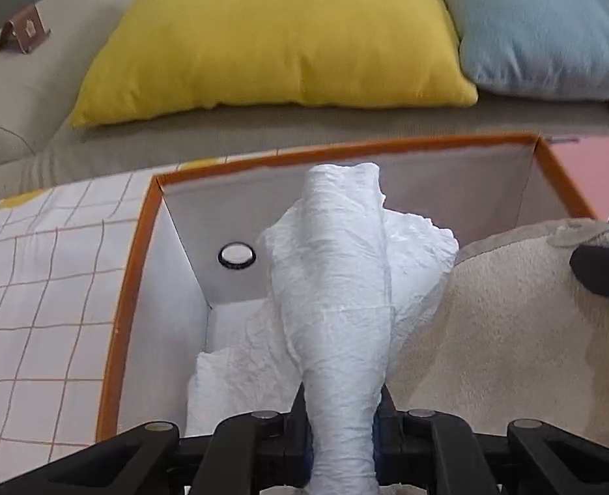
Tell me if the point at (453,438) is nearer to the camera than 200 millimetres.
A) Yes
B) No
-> A
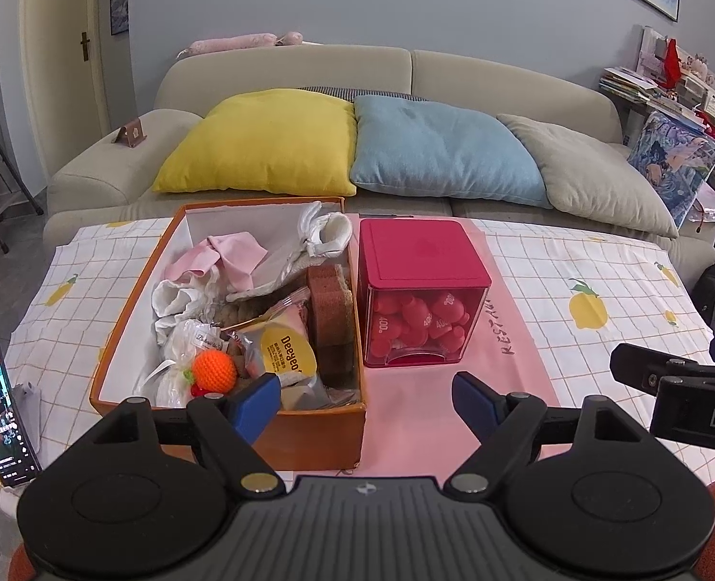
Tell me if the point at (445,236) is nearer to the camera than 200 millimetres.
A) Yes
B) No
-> B
